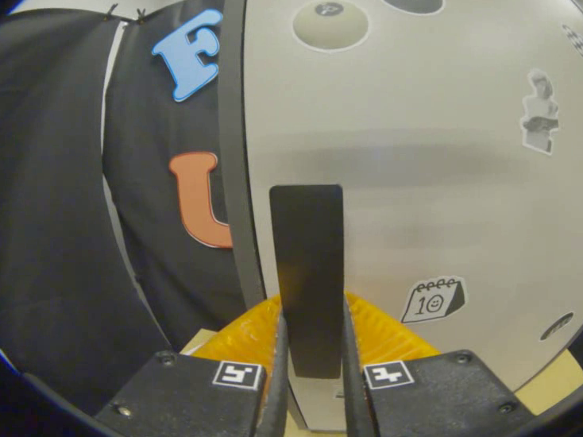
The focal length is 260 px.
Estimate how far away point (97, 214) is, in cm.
62.9
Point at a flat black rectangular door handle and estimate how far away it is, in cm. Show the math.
Position in the image: (307, 280)
Endpoints: (278, 283), (344, 281)
Size in pixels = √((344 - 278)² + (283 - 281)²) = 66 px
True size ≈ 2.9 cm
Distance from the camera = focal length × true size / size in pixels = 260 × 2.9 / 66 = 11.4 cm
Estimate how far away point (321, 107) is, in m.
0.12
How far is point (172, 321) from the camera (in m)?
0.75
